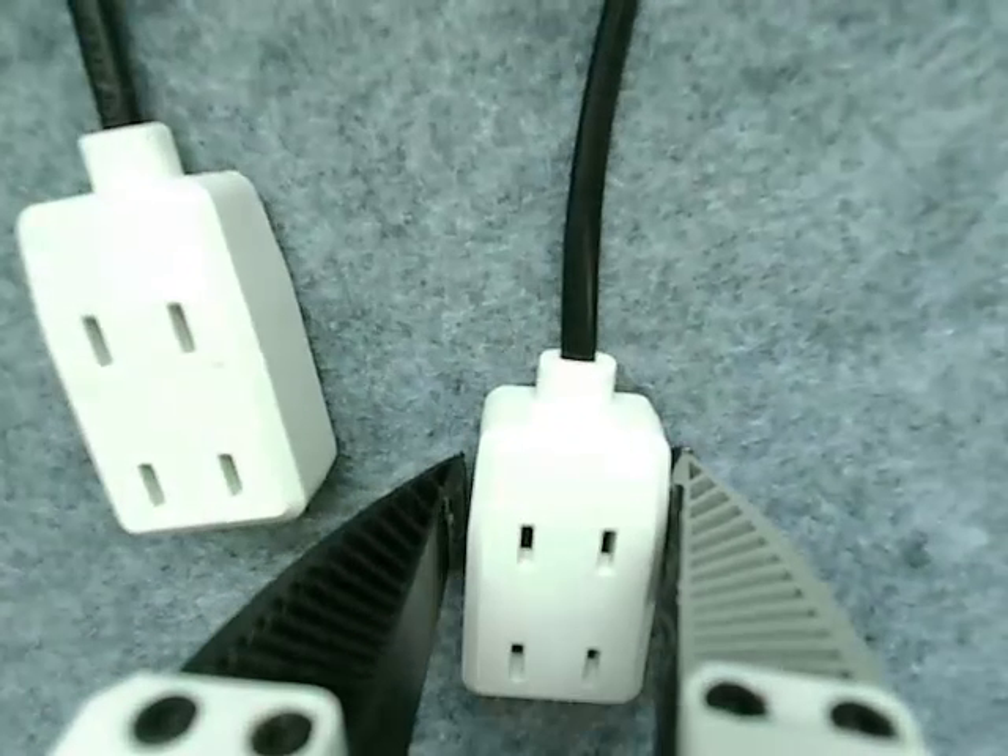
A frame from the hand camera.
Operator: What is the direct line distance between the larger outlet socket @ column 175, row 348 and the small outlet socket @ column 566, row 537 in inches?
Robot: 2.3
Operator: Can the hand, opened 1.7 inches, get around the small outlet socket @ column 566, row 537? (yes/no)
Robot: yes
